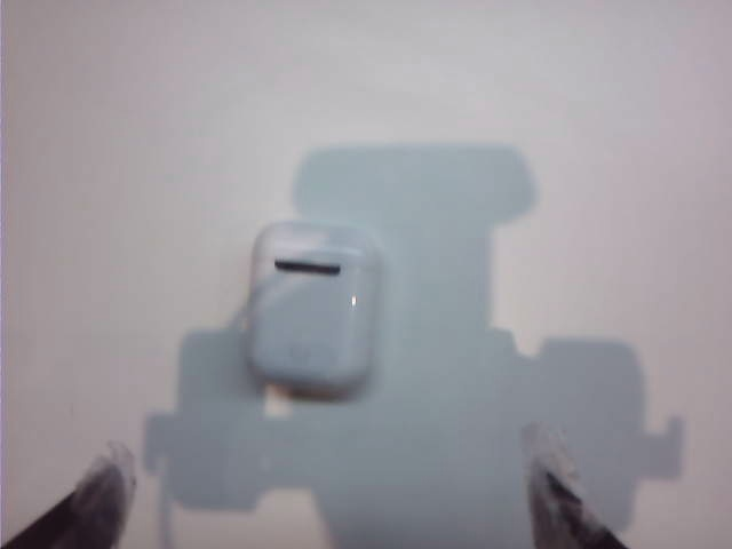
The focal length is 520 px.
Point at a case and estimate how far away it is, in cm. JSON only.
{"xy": [312, 308], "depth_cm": 17.2}
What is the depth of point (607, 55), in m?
0.190
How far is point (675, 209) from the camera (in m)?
0.184
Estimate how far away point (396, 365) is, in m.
0.189
